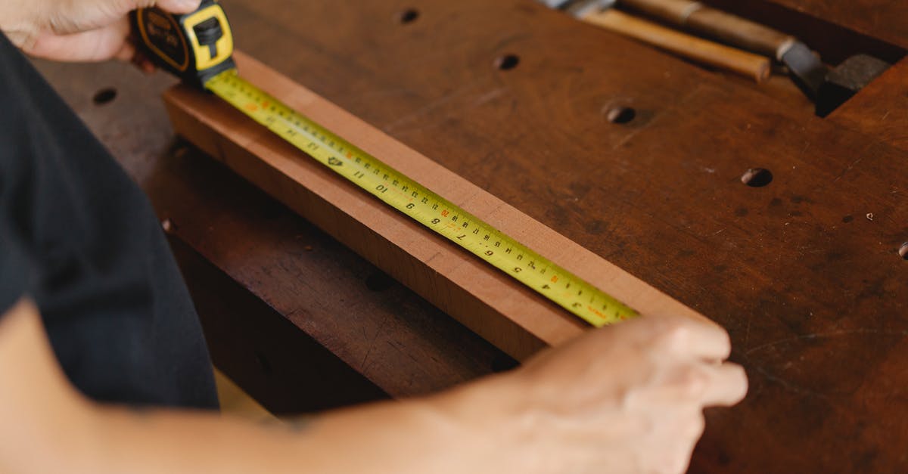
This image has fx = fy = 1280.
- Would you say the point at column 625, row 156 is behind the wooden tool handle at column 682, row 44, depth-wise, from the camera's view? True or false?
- False
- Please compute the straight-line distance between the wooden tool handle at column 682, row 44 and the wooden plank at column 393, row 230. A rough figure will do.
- roughly 33 centimeters
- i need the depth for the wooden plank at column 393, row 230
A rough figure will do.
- The camera is 79 centimeters from the wooden plank at column 393, row 230.
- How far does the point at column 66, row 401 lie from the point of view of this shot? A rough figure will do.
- 57 centimeters or so.
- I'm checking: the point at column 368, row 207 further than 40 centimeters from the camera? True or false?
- True
